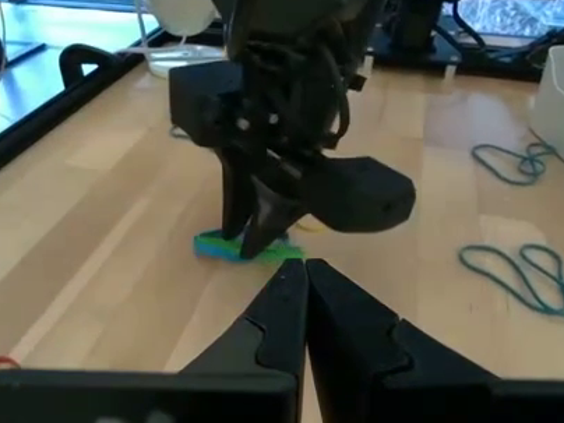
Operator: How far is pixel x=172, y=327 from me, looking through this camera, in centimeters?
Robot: 28.3 centimeters
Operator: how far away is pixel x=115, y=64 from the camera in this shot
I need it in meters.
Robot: 0.567 meters
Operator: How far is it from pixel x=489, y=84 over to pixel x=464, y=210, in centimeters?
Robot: 28.3 centimeters
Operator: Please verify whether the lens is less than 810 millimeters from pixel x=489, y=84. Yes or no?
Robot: yes
